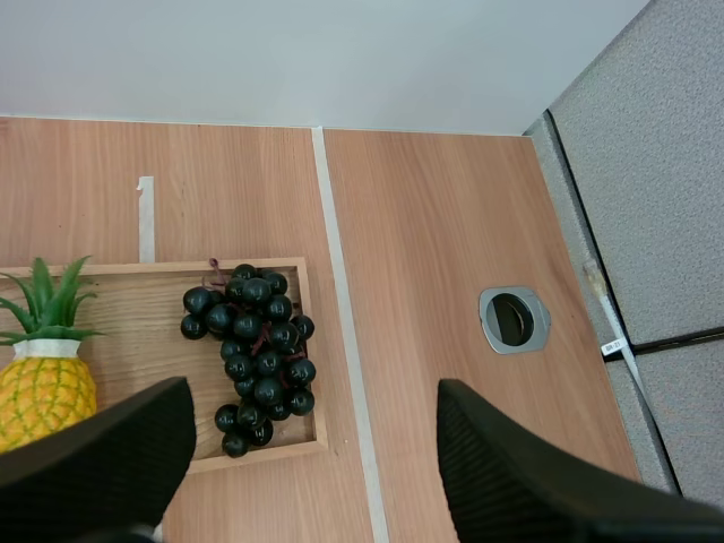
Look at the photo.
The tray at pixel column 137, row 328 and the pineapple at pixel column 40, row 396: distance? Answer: Around 0.088 meters
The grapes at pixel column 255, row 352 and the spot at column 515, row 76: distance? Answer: Around 0.365 meters
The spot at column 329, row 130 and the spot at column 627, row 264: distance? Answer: Around 0.331 meters
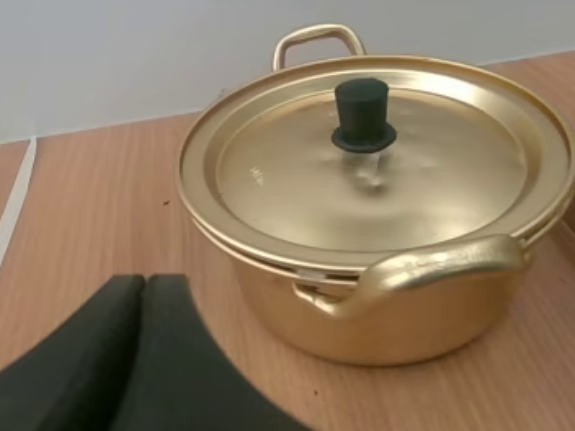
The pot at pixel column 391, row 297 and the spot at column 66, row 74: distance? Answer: Around 0.352 meters
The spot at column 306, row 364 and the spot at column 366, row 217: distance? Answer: Around 0.078 meters
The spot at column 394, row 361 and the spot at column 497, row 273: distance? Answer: Around 0.088 meters
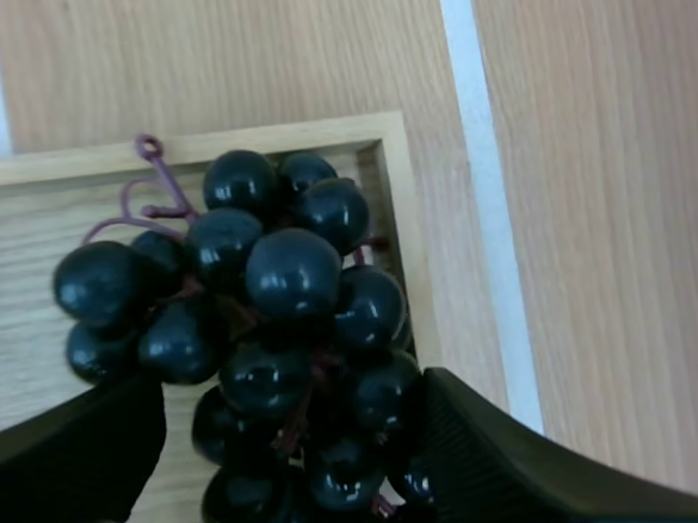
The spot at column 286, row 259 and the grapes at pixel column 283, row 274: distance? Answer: Around 0.003 meters
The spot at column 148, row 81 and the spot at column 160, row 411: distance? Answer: Around 0.109 meters
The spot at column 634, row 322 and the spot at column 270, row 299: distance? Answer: Around 0.153 meters
